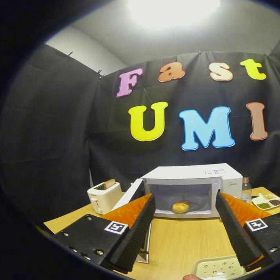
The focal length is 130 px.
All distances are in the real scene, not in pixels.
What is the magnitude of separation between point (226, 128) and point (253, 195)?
51.5 cm

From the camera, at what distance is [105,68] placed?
6.396ft

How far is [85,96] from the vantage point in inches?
44.43

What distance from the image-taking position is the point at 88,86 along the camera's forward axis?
116.3 centimetres

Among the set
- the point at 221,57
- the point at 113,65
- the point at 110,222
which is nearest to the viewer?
the point at 110,222

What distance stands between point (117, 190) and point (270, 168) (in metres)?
0.97

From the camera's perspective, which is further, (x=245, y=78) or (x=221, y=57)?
(x=221, y=57)

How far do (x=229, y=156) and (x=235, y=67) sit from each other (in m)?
0.84

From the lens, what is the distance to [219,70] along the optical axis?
27.86 inches

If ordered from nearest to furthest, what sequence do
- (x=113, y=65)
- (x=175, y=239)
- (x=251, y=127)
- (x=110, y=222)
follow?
1. (x=110, y=222)
2. (x=175, y=239)
3. (x=251, y=127)
4. (x=113, y=65)

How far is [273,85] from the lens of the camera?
0.45 m

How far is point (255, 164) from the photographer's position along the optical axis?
1.757 feet

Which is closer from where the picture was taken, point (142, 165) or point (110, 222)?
point (110, 222)

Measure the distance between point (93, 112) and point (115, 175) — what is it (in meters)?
0.69

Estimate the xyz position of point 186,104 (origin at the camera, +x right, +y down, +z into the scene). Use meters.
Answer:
(0.307, -0.290, 0.805)

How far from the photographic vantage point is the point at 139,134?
37.06 inches

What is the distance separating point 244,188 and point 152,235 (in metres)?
0.42

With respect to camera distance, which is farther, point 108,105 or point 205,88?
point 108,105

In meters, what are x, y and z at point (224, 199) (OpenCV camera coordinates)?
(0.082, 0.073, 0.097)

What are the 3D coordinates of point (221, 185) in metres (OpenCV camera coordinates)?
(0.263, 0.179, 0.341)

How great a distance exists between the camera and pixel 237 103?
2.063ft

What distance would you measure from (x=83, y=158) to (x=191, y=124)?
3.098ft

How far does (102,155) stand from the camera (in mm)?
1072
